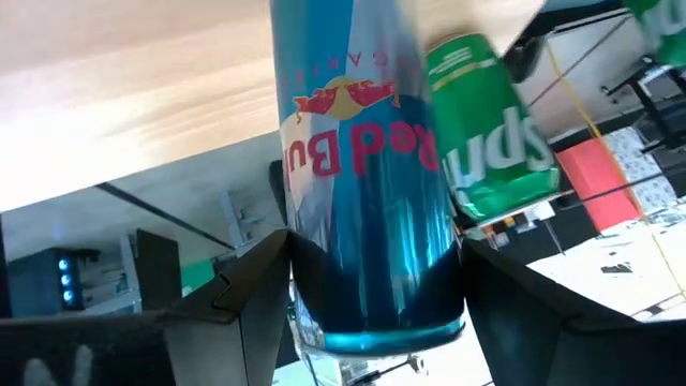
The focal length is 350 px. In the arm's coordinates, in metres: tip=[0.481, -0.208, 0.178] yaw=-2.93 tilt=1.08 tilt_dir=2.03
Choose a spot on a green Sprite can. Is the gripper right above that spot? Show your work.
Green Sprite can: pixel (489, 122)
Where the gripper would land: above the picture
Error right in the picture: about 0.100 m
Error up in the picture: about -0.086 m
Picture right, in the arm's axes = (cos(yaw), sin(yaw)) = (cos(-2.93), sin(-2.93)) = (-0.978, -0.210)
Picture up, in the arm's axes = (-sin(yaw), cos(yaw)) = (0.210, -0.978)
Move = error right * picture right + error up * picture up = 0.100 * (-0.978, -0.210) + (-0.086) * (0.210, -0.978) = (-0.116, 0.063) m
New position = tip + move = (0.481, -0.208) + (-0.116, 0.063) = (0.365, -0.145) m
Length of the move = sqrt((-0.116)^2 + 0.063^2) = 0.132 m
Lined up (within 0.02 m)? 0.132 >= 0.02, so no
